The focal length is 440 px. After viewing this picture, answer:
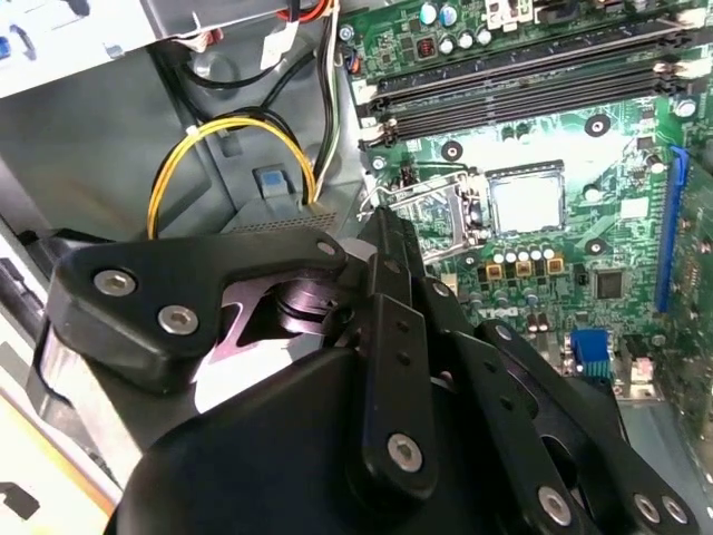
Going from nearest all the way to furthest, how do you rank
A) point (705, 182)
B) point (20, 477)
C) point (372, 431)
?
1. point (372, 431)
2. point (705, 182)
3. point (20, 477)

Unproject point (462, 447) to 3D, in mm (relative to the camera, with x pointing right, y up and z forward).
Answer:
(19, -33, 79)

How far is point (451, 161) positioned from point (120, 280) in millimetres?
214

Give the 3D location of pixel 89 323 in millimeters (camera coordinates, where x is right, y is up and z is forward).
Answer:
(-41, -9, 67)

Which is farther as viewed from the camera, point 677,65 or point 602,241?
point 602,241

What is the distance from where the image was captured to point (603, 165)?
23.8cm

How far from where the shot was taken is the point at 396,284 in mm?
116

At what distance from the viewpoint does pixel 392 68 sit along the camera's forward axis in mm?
233

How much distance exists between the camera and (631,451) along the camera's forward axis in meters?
0.092

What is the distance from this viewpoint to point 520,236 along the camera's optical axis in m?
0.272

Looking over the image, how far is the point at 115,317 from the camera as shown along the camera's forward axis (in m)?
0.067

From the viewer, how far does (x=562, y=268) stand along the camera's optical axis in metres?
0.271

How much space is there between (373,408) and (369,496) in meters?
0.013

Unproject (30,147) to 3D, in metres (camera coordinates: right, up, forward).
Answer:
(-0.131, 0.047, 0.176)

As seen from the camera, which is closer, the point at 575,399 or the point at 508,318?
the point at 575,399

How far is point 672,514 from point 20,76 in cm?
17.8

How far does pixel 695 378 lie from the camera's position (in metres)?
0.233

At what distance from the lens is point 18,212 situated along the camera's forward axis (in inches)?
6.20

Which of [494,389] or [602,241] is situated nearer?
[494,389]

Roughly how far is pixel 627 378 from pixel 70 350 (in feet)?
1.050

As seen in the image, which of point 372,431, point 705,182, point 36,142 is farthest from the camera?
point 705,182

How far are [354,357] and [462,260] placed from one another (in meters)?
0.217

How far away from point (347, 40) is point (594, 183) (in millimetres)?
156
